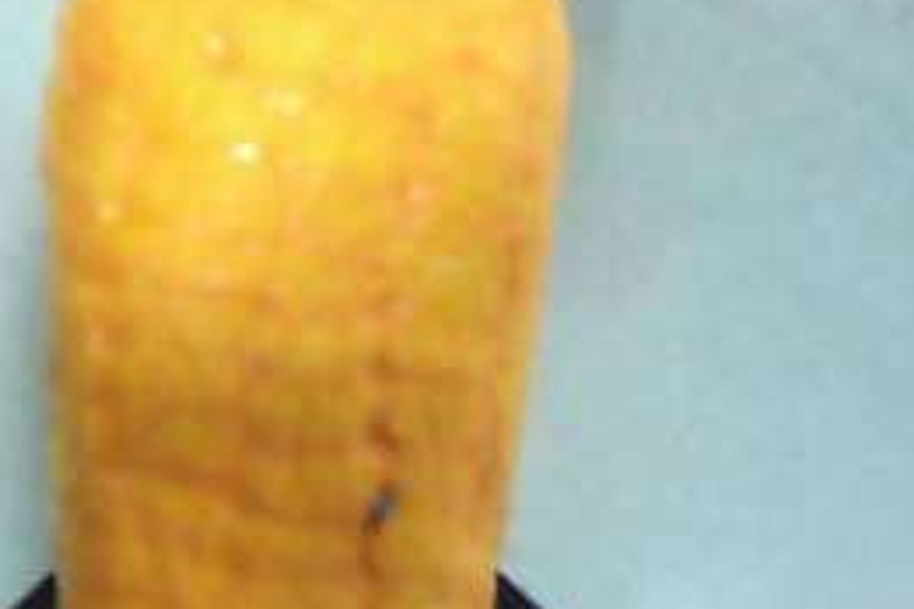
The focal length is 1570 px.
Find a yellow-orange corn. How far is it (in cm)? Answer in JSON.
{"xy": [309, 82], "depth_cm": 9.8}
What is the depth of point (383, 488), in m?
0.099
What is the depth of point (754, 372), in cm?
15.0
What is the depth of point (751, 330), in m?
0.149
